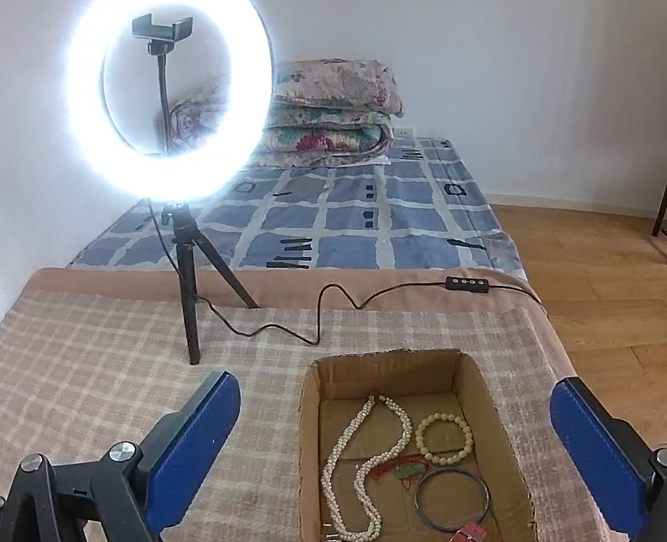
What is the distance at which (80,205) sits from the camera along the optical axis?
77.8 cm

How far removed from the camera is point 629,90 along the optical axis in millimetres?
1183

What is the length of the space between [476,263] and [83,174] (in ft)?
3.055

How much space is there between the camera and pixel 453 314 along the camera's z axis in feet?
1.672

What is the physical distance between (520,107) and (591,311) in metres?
0.938

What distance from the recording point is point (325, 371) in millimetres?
384

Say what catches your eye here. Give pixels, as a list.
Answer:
- bracelet [445,439]
- necklace [353,475]
- ring light [169,85]

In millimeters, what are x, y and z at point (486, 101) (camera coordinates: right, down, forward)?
(626, -724, 1378)

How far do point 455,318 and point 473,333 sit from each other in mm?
39

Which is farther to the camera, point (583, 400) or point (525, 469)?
point (525, 469)

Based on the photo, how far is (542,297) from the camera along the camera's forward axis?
1.036m

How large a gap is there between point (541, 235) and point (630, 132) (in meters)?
0.769

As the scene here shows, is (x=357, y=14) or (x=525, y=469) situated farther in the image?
(x=357, y=14)

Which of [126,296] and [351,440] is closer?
[351,440]

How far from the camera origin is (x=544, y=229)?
140.6 centimetres

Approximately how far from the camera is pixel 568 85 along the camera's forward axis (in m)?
1.257

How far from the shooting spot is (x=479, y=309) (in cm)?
51.8

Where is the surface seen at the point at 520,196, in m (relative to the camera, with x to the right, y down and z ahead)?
(0.867, -0.354, 1.586)
